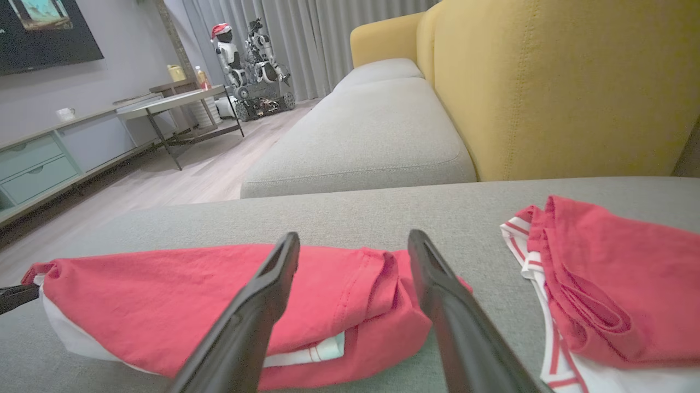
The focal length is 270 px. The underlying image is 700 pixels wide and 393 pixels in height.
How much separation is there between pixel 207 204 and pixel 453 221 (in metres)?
0.437

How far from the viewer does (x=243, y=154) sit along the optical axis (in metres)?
2.032

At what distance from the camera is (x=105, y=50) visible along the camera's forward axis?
7.556 ft

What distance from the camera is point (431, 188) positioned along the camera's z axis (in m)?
0.398

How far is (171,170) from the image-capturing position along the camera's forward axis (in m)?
2.054

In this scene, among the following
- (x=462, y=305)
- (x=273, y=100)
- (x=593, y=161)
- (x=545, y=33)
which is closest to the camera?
(x=462, y=305)

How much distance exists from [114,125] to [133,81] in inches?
32.69

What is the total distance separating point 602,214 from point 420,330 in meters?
0.167

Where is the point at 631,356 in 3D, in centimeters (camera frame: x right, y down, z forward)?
(15.4, 7.5, 13.9)

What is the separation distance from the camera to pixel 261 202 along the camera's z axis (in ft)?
1.517

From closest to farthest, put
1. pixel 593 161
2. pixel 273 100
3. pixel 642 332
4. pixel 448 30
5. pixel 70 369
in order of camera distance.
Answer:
pixel 642 332 → pixel 70 369 → pixel 593 161 → pixel 448 30 → pixel 273 100

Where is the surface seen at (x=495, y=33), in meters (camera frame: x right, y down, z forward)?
(0.245, -0.315, 0.445)

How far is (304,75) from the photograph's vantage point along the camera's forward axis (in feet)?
11.490

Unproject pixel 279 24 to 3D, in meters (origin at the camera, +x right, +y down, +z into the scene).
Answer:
(-0.863, -2.364, 3.210)

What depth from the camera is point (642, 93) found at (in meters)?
0.374

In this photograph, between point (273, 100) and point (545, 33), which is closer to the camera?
point (545, 33)

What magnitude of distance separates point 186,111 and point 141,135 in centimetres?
87.1

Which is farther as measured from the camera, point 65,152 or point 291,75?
point 291,75

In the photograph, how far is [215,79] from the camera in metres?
3.543

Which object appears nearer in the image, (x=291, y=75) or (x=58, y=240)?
(x=58, y=240)

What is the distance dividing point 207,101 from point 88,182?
1.469 meters

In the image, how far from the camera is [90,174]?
6.156 feet

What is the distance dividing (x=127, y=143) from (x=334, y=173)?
244.3cm
